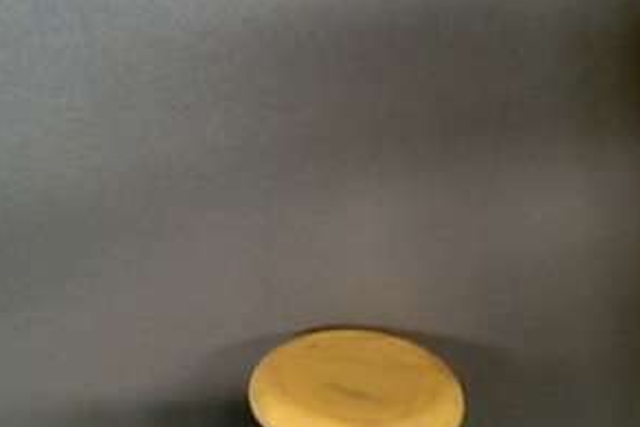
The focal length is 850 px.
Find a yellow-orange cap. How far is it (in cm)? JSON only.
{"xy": [359, 399], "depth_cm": 15.1}
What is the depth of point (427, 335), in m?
0.173
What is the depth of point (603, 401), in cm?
17.4
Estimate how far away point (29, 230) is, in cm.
17.3
